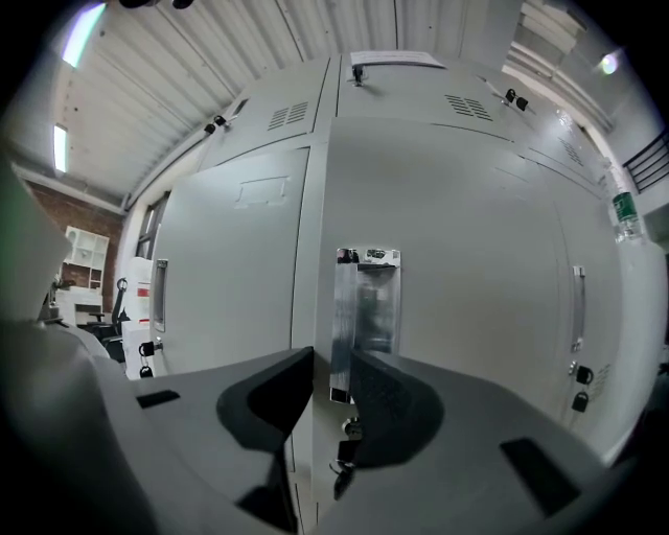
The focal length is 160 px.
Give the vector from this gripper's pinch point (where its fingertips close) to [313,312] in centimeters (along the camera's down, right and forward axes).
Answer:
(-1.7, -1.0, 2.4)

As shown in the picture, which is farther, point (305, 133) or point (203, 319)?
point (305, 133)

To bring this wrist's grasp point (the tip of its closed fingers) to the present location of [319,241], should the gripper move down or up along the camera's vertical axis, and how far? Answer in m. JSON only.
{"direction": "up", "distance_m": 0.078}

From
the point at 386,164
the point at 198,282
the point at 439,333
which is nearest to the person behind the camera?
the point at 439,333

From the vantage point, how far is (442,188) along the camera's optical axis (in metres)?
0.126

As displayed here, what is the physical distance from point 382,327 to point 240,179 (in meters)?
0.238

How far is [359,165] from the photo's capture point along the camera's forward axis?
141 mm

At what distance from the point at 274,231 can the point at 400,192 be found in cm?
12.8

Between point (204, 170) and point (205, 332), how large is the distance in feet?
0.875

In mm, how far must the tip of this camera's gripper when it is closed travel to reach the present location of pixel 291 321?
43

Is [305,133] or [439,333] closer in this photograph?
[439,333]

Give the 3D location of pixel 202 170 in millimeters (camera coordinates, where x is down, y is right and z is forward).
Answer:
(-192, -253, 222)

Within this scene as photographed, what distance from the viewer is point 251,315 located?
0.468 feet

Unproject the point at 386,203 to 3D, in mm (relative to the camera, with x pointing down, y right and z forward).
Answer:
(-60, 48, 133)

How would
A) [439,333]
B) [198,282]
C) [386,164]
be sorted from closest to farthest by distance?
1. [439,333]
2. [386,164]
3. [198,282]

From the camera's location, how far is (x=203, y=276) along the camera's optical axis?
158mm

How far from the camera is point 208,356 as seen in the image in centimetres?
14.2

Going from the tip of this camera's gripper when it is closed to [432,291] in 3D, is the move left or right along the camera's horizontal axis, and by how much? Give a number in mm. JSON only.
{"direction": "right", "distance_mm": 89}

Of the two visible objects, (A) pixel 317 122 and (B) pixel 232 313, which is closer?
(B) pixel 232 313

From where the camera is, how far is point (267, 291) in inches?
5.65

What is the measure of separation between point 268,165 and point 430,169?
18.8cm

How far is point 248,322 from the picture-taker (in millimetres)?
142

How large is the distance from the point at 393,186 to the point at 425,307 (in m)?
0.113

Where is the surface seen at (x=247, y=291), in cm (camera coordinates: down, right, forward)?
(2.1, -8.7, 14.7)

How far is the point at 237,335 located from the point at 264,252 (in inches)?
3.59

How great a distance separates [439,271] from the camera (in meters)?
0.120

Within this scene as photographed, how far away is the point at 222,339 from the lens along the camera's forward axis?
143mm
